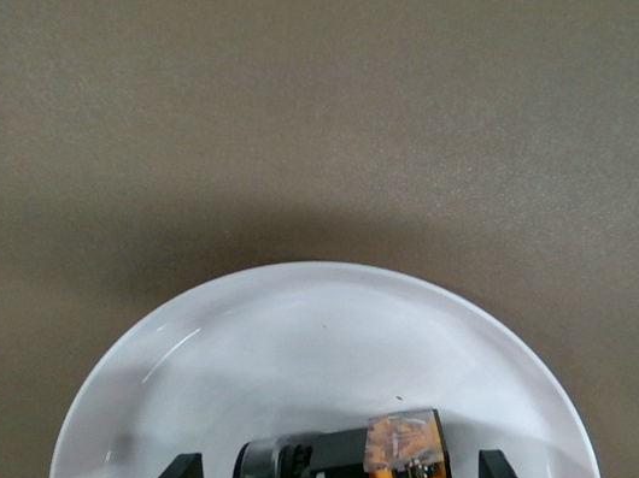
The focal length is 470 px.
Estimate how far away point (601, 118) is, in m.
0.15
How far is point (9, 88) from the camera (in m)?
0.16
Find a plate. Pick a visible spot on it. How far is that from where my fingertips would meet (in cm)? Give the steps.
Where the fingertips would meet: pixel (340, 460), depth ≈ 16.4 cm
Plate: pixel (289, 348), depth ≈ 16.1 cm
Forward = object depth − fingertip depth = 16.1 − 16.4 = -0.3 cm
Right of the fingertips ≈ -1.7 cm
Down from the fingertips ≈ -4.0 cm
Total distance = √(forward² + right² + down²) = √((-0.3)² + (-1.7)² + (-4.0)²) = 4.4 cm
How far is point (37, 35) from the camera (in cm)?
15.4
